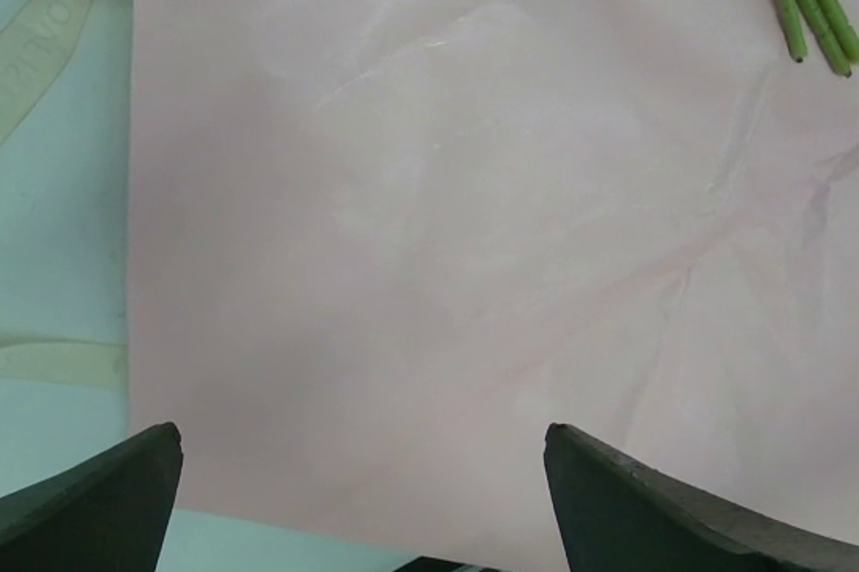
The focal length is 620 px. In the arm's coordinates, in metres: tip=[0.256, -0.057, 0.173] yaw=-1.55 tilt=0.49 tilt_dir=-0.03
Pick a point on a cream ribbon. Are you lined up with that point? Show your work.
Cream ribbon: at (26, 57)
Where the gripper would land: (356, 274)
Offset right in the picture ≈ -0.136 m
Offset up in the picture ≈ 0.095 m
Picture right, in the arm's axes = (cos(yaw), sin(yaw)) = (cos(-1.55), sin(-1.55)) = (0.021, -1.000)
Picture up, in the arm's axes = (-sin(yaw), cos(yaw)) = (1.000, 0.021)
Move = offset right * picture right + offset up * picture up = -0.136 * (0.021, -1.000) + 0.095 * (1.000, 0.021) = (0.092, 0.138) m
New position = tip + move = (0.256, -0.057) + (0.092, 0.138) = (0.348, 0.081) m
Length of the move = sqrt(0.092^2 + 0.138^2) = 0.166 m
Lined up (within 0.02 m)? 0.166 >= 0.02, so no
